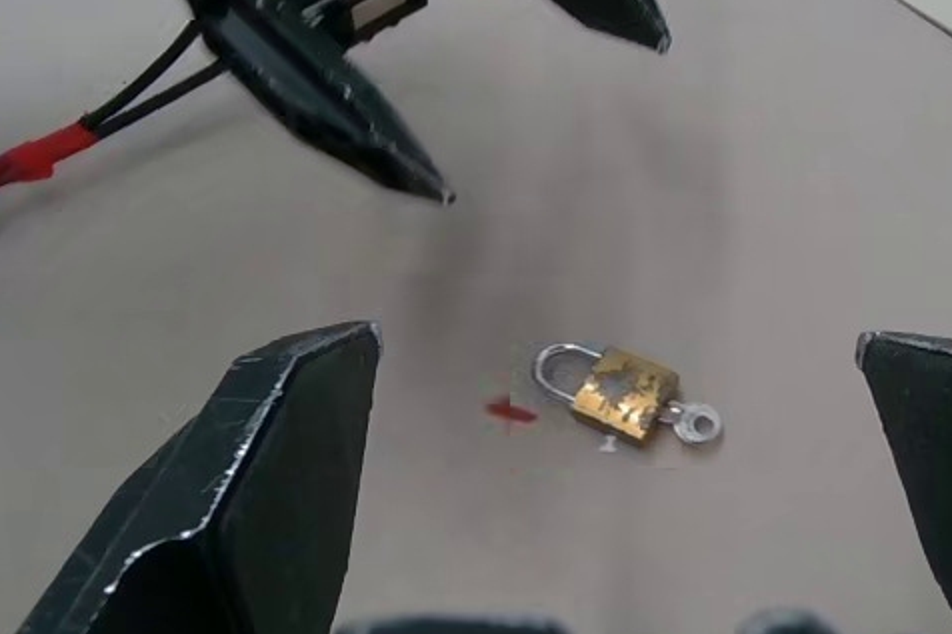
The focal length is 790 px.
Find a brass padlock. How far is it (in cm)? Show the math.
Location: (625, 397)
Edge pixels: (536, 357), (719, 433)
Apparent size = √((719 - 536)² + (433 - 357)²) = 198 px
True size ≈ 6.1 cm
Distance from the camera = focal length · true size / apparent size = 790 · 6.1 / 198 = 24.3 cm
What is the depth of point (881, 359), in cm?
10.0
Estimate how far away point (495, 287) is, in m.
0.268
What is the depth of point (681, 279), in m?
0.264
